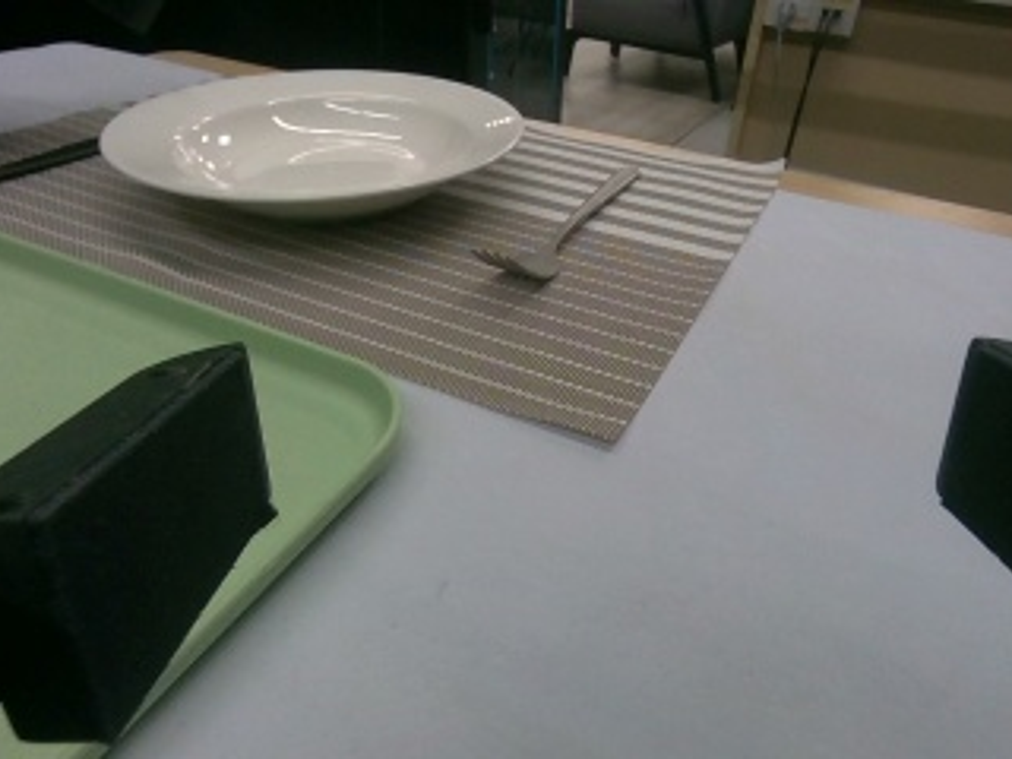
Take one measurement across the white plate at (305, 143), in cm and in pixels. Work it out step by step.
Actual size ≈ 19.7 cm
Edge pixels: (102, 143), (513, 143)
Size in the image = 513 − 102 = 411 px
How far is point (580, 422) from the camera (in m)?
0.234
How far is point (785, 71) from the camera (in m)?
1.382
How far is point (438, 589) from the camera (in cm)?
17.9
